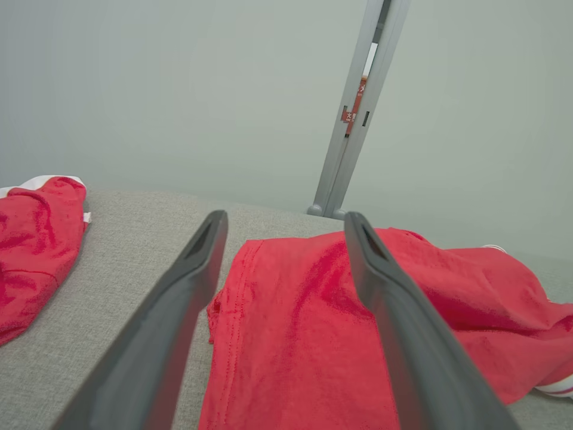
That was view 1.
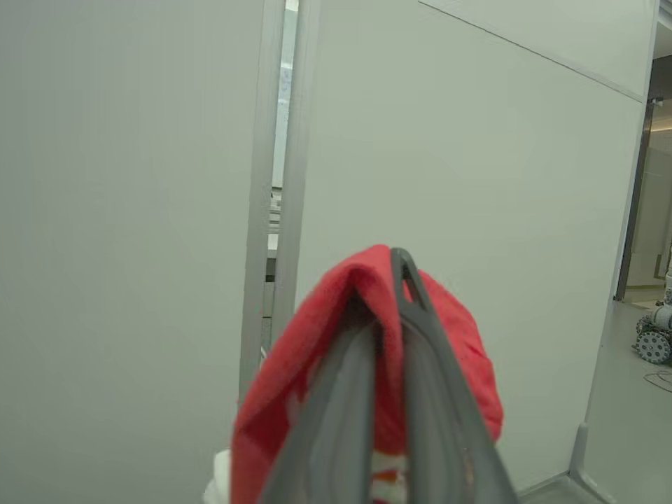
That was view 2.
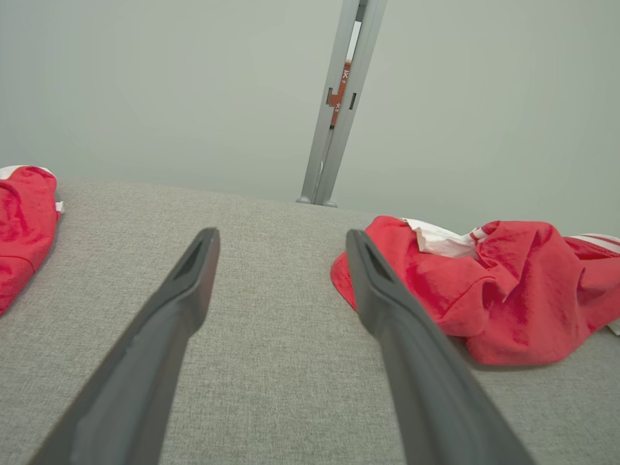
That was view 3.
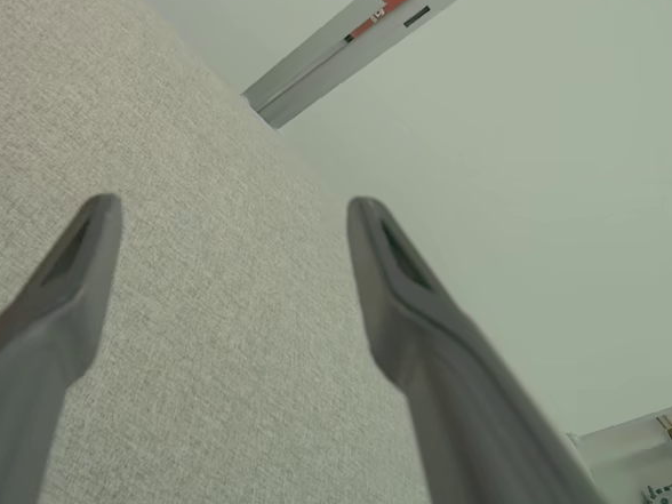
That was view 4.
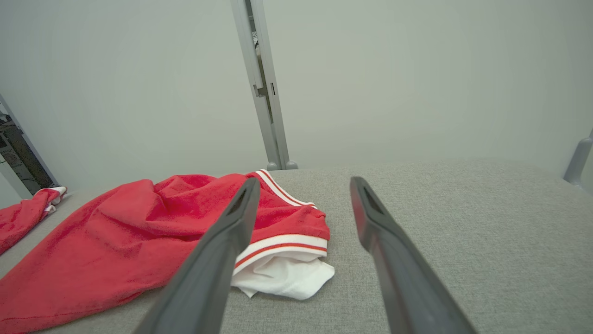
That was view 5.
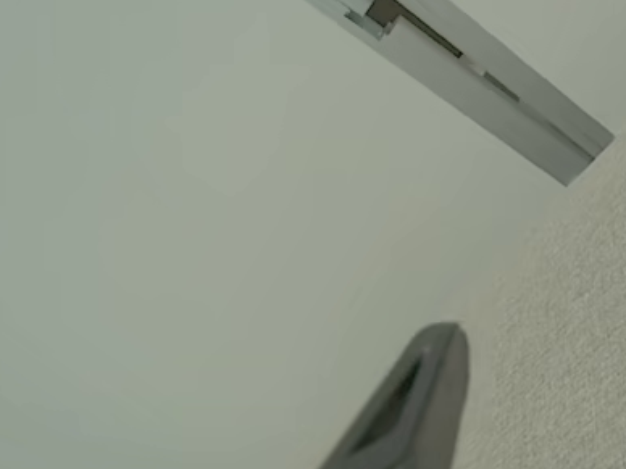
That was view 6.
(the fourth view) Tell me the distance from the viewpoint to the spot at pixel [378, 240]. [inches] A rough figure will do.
4 in
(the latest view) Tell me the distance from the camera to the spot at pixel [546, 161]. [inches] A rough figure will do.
30 in
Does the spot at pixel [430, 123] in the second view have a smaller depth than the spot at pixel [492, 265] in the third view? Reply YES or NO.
NO
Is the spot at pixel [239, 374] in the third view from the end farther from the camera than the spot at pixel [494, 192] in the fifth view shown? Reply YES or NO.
NO
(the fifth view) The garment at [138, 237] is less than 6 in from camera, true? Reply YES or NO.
NO
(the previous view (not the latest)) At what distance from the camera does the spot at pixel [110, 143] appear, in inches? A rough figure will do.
33 in
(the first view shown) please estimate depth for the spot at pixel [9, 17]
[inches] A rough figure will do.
21 in
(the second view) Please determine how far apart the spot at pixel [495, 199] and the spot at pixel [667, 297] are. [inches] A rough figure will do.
105 in
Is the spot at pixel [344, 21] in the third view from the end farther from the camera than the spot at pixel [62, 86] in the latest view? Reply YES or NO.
NO
